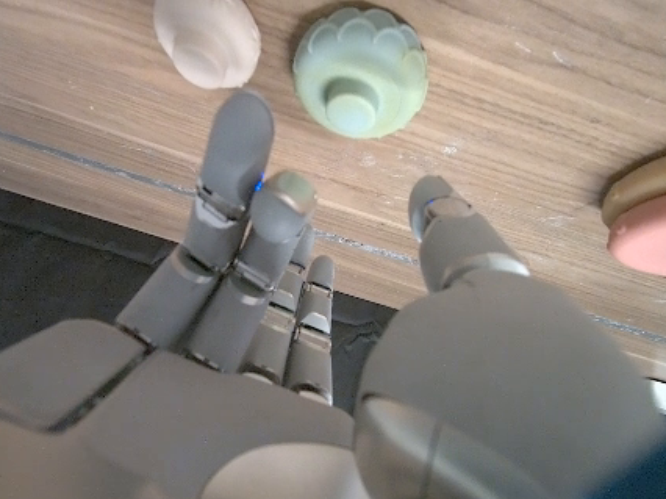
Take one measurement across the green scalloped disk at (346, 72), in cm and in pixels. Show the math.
True span ≈ 6.0 cm
Opposite edges: (293, 72), (427, 72)
Span in pixels = 427 - 293 = 134 px
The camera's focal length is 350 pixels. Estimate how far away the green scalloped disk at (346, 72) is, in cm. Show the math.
Depth = focal length · true span / span in pixels = 350 · 6.0 / 134 = 15.7 cm
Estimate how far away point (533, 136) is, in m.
0.185
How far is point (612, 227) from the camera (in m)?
0.197
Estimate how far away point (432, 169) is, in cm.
23.3
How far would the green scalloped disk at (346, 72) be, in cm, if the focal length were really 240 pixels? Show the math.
Depth = focal length · true span / span in pixels = 240 · 6.0 / 134 = 10.7 cm
